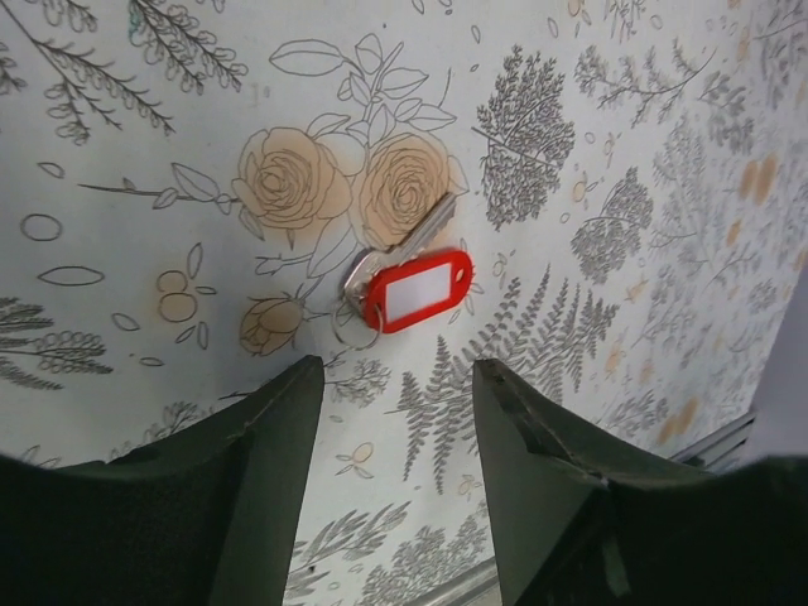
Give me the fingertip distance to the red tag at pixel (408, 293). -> Around 1.1 inches
